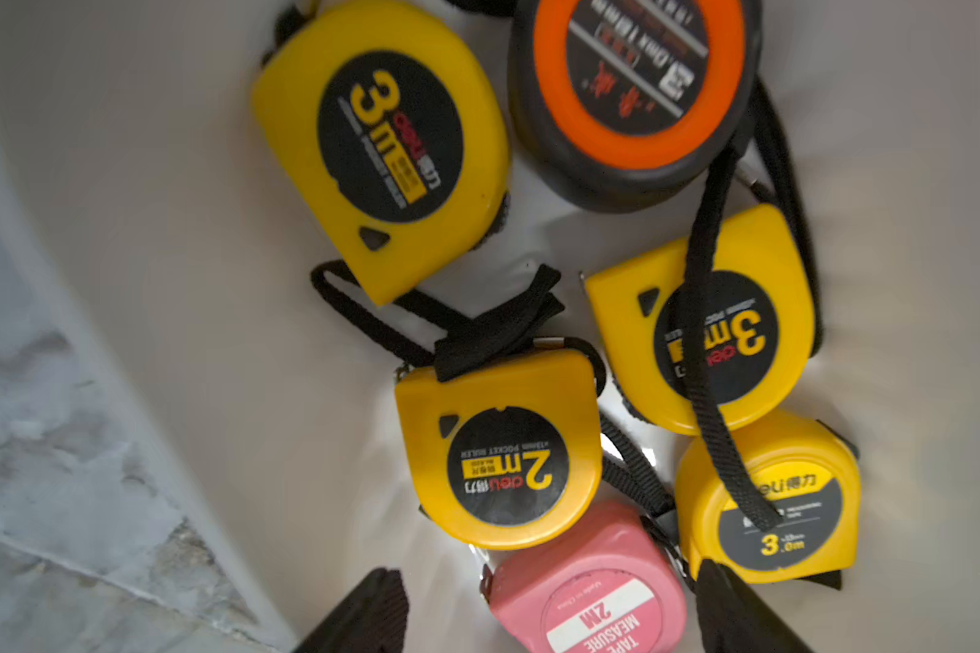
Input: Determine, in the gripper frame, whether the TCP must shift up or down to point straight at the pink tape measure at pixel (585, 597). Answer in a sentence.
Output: In the gripper's own frame, pointing straight at the pink tape measure at pixel (585, 597) requires the gripper to move down.
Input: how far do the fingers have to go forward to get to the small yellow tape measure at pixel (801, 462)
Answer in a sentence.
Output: The axial distance from the jaws to the small yellow tape measure at pixel (801, 462) is 3.3 cm.
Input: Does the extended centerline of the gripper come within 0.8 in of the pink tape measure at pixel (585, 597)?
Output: no
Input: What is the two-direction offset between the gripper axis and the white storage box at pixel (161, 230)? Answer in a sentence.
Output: Aligning the claw with the white storage box at pixel (161, 230) in the gripper's frame takes 7.6 cm left and 7.2 cm up.
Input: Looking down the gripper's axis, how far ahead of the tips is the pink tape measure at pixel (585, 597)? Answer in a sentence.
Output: The gripper's remaining advance to be level with the pink tape measure at pixel (585, 597) is 2.9 cm.
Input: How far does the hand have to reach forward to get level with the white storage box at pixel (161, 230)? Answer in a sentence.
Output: Measured along the approach axis, the fingertips are short of the white storage box at pixel (161, 230) by 1.9 cm.
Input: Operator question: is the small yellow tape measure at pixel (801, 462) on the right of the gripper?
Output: yes
